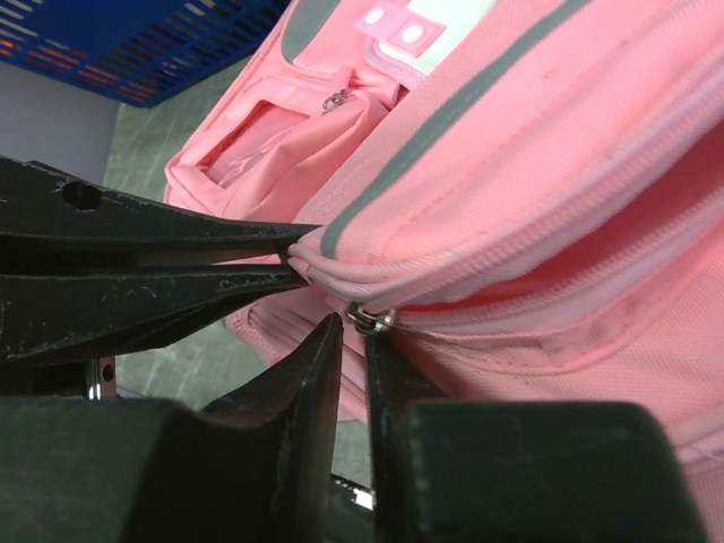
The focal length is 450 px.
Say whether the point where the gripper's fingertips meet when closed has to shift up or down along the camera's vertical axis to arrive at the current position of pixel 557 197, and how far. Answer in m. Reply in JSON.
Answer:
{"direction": "up", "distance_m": 0.034}

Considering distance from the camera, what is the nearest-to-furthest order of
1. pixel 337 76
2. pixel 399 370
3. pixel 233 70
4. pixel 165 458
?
pixel 165 458 → pixel 399 370 → pixel 337 76 → pixel 233 70

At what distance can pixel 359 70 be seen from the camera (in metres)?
0.264

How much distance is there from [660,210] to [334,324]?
0.092m

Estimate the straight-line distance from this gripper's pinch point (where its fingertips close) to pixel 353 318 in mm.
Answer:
25

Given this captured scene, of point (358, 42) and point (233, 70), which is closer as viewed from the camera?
point (358, 42)

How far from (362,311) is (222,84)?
0.451 metres

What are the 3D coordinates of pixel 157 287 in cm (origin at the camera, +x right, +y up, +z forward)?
(-6.1, -0.5, 12.6)

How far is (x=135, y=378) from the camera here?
490 millimetres

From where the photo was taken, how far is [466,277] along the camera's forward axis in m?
0.102

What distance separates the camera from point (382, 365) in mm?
98

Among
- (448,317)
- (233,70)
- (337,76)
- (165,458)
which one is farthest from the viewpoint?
(233,70)

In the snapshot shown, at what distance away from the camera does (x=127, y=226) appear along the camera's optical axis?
0.401 ft

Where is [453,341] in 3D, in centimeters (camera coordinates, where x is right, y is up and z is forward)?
(2.4, -2.1, 12.9)

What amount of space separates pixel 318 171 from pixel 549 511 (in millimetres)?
213

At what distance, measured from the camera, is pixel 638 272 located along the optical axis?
0.112 metres

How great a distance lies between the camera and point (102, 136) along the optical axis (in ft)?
2.023

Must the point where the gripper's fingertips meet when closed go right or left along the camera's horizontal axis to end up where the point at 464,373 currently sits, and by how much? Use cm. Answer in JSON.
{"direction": "right", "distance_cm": 3.4}

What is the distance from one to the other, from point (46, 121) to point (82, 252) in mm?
589

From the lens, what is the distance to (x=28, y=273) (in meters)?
0.112

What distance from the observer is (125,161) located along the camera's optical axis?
57.2 centimetres

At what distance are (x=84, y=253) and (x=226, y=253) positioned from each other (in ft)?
0.129

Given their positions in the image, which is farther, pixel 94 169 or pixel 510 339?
pixel 94 169

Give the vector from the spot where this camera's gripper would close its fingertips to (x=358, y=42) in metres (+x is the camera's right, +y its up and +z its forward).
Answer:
(-0.003, 0.158, 0.123)

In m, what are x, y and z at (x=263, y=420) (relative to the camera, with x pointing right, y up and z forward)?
(-0.015, -0.021, 0.061)

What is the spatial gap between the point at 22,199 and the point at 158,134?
1.604 ft

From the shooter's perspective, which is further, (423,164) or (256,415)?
(423,164)
